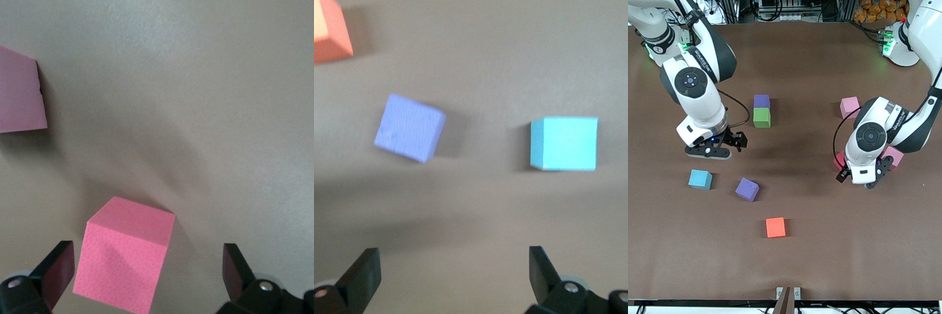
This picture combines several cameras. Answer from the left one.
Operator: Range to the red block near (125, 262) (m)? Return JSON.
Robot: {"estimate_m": 0.178}
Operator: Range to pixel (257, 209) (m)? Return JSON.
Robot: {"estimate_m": 0.217}
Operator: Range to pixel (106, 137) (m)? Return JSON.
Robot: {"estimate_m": 0.228}
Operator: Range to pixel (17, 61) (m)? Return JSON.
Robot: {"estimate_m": 0.203}
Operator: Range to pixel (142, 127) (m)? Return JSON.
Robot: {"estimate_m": 0.222}
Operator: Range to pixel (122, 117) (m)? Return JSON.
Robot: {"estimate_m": 0.223}
